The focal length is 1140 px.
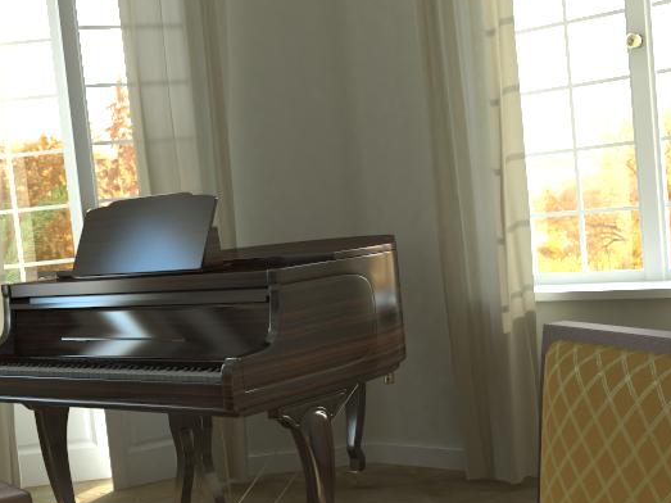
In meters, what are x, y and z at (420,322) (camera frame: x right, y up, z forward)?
(0.41, -0.35, 5.62)

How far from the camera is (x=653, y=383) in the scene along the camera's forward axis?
1.70 meters

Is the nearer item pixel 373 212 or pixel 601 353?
pixel 601 353

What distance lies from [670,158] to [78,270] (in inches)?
103

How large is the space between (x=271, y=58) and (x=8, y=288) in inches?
77.5

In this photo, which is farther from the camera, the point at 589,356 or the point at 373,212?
the point at 373,212

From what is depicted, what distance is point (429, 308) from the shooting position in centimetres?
558

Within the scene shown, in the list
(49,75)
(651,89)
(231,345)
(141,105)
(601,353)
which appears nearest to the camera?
(601,353)

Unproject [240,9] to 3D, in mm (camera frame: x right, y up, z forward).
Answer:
(-477, 1205, 5734)

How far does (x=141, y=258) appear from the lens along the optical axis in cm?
406

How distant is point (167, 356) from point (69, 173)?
236 cm

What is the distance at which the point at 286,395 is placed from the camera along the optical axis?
3.54m

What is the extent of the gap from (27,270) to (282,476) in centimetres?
174

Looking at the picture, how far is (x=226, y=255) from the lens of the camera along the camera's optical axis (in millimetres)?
4436

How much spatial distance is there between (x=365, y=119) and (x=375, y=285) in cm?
195

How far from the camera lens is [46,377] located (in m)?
4.02

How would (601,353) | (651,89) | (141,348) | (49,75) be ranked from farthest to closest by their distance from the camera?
(49,75) > (651,89) > (141,348) > (601,353)

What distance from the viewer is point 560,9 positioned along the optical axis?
17.6 ft

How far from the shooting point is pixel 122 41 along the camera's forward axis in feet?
18.1

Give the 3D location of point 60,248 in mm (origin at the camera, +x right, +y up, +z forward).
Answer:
(-1460, 18, 5984)

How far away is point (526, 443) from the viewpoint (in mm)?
5067

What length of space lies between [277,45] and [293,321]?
252 centimetres

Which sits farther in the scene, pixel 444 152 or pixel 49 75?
pixel 49 75
